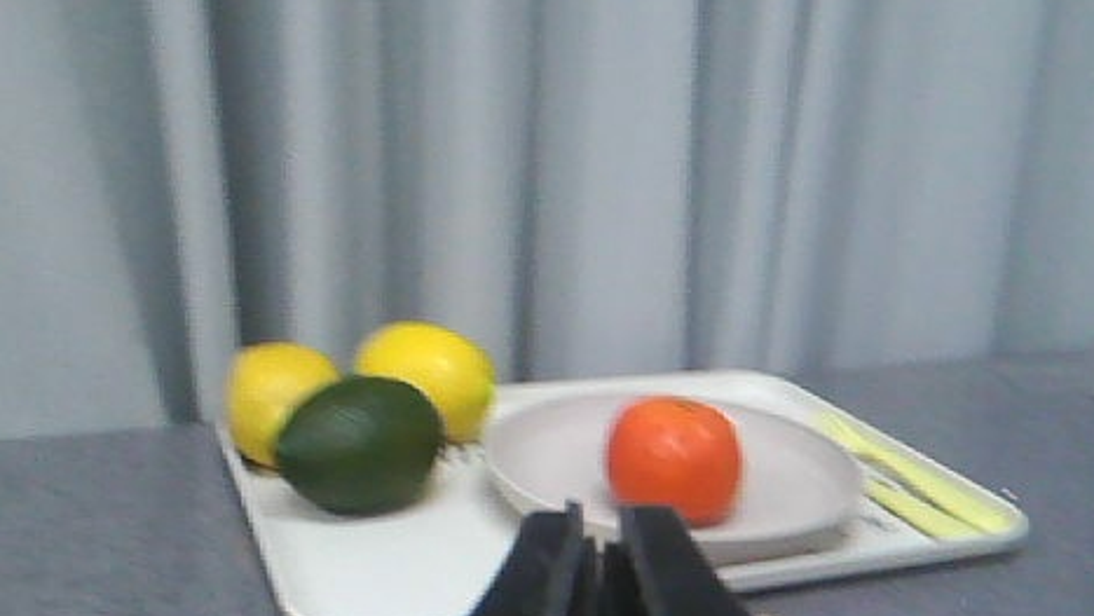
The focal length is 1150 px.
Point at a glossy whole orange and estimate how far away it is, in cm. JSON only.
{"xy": [673, 448], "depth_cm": 55.3}
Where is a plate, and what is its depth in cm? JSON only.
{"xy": [542, 443], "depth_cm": 68.7}
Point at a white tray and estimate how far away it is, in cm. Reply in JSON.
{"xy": [380, 584], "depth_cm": 50.7}
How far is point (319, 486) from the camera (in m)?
0.546
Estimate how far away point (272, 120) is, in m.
0.686
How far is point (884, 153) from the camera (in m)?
0.878
